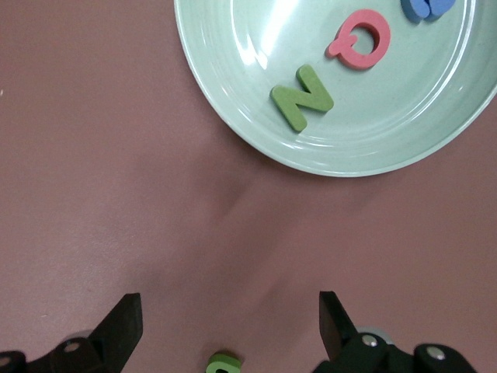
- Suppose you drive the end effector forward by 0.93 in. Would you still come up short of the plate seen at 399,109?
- Yes.
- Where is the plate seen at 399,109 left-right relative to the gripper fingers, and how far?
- Right 0.109 m.
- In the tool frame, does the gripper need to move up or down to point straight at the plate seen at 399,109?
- Up.
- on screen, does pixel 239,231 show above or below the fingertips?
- Above.
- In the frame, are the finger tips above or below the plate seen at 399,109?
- Below.
